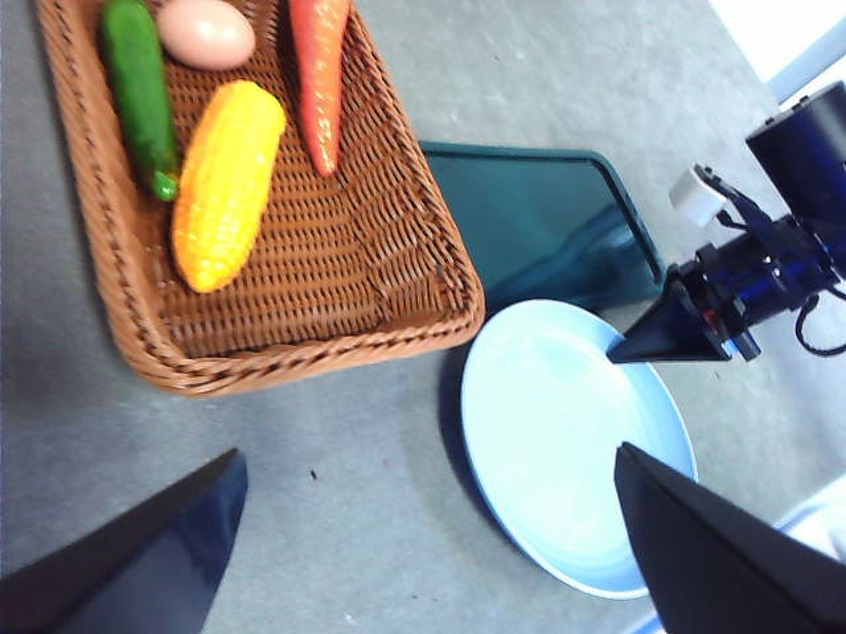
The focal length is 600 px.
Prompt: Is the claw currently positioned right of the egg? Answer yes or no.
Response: yes

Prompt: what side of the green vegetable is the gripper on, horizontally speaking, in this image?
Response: right

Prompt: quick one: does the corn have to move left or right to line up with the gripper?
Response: right

